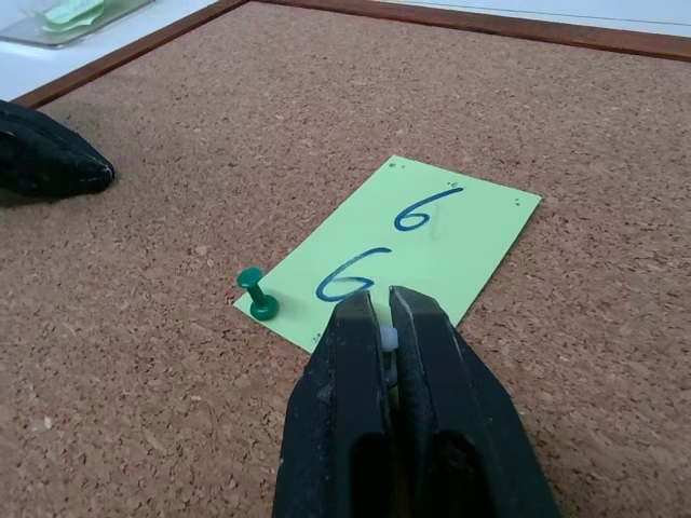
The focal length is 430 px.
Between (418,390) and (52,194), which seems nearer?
(418,390)

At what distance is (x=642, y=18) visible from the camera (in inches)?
8.98

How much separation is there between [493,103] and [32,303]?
0.582 ft

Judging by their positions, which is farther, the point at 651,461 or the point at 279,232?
the point at 279,232

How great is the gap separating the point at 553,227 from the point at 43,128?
0.184 m

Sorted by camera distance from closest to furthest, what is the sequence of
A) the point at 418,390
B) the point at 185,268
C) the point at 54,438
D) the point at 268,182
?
the point at 418,390, the point at 54,438, the point at 185,268, the point at 268,182

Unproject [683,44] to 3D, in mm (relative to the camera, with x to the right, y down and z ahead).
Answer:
(147, -92, 179)

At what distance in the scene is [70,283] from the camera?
0.131 meters

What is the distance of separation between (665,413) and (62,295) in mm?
158

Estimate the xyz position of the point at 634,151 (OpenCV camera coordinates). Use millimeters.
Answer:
(98, -36, 140)

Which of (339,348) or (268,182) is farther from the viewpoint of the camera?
(268,182)

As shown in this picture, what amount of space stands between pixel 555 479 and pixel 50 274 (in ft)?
0.490

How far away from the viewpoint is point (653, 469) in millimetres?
79

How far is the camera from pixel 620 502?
7.6cm

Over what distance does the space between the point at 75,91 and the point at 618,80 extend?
0.867ft

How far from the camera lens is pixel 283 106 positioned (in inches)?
7.41

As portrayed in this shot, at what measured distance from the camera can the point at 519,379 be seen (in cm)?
9.4

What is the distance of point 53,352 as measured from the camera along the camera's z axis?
0.114 m

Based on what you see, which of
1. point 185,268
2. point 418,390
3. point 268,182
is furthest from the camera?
point 268,182

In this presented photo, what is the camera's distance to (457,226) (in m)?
0.127

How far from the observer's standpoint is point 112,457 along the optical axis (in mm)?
93

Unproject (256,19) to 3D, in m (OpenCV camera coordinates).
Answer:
(-0.052, -0.152, 0.268)

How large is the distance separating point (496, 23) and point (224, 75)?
0.467 ft
